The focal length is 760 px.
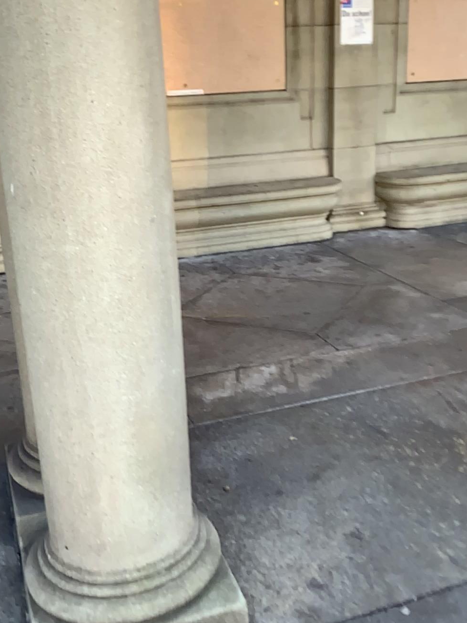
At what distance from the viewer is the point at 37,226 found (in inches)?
69.1

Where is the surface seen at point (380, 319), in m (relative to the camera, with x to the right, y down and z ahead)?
(0.88, 0.05, 4.48)

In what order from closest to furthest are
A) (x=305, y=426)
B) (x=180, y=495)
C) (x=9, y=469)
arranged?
(x=180, y=495) → (x=9, y=469) → (x=305, y=426)

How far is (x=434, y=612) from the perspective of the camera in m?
2.21

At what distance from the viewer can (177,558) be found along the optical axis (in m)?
2.11

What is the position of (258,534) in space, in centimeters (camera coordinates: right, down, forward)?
(9, 76, 259)

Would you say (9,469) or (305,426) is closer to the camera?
(9,469)

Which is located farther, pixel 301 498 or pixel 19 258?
pixel 301 498

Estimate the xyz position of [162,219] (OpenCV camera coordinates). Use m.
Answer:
(-0.18, -0.23, 1.87)

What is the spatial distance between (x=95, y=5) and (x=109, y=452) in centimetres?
106

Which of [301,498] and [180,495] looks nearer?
[180,495]

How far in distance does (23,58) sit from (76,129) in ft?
0.62

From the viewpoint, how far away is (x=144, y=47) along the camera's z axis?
5.59 feet

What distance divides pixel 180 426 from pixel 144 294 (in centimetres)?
40

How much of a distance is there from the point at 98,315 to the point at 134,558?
70cm

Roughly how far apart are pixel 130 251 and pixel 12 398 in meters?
2.08

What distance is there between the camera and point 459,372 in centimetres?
373

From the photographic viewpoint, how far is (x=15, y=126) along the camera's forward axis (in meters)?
1.73

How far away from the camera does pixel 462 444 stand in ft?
10.1

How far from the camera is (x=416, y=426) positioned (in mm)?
3244

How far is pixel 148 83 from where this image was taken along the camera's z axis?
1.73 meters

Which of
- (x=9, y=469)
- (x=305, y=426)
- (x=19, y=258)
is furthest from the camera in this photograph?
(x=305, y=426)

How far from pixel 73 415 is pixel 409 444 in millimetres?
1662
